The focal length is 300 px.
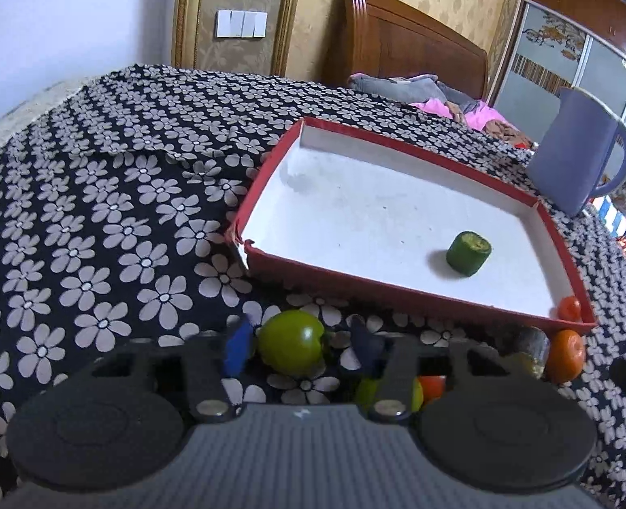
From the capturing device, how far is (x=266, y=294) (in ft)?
0.591

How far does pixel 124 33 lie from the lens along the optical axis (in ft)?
1.791

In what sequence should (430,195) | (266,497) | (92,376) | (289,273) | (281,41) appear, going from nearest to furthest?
1. (266,497)
2. (92,376)
3. (289,273)
4. (430,195)
5. (281,41)

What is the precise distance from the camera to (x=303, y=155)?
296mm

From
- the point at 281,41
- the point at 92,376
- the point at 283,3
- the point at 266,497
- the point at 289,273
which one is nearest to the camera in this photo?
the point at 266,497

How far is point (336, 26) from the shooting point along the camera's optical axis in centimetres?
92.7

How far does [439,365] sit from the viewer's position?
0.278 feet

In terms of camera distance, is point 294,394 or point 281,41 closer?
point 294,394

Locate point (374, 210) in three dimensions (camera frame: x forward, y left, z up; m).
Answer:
(0.261, -0.054, 0.039)

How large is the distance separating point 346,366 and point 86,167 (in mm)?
296

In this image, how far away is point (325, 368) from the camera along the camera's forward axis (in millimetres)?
158

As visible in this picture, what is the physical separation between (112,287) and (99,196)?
0.345 feet

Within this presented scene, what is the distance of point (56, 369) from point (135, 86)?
1.613ft

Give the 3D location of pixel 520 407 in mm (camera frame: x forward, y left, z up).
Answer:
(50, -47, -35)

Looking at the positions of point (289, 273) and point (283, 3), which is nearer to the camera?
point (289, 273)

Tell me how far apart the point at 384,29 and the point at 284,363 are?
4.478ft

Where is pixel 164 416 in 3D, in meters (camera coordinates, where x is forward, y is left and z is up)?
(0.053, 0.032, -0.036)

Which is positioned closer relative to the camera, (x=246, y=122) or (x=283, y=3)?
(x=246, y=122)

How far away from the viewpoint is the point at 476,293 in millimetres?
218

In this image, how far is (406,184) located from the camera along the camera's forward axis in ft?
0.984

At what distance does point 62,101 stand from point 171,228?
464 mm

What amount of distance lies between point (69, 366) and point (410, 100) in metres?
1.248

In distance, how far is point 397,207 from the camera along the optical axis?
0.271m
